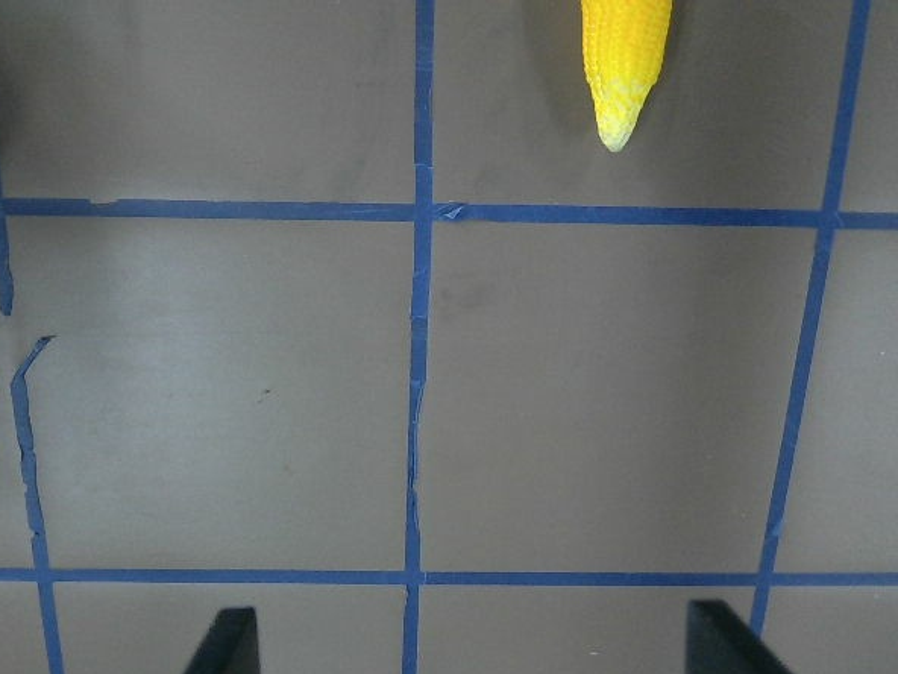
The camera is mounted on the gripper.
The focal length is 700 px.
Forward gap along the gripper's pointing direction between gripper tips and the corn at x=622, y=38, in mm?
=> 203
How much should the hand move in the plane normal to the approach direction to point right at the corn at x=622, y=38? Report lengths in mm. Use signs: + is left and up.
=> -87, 197
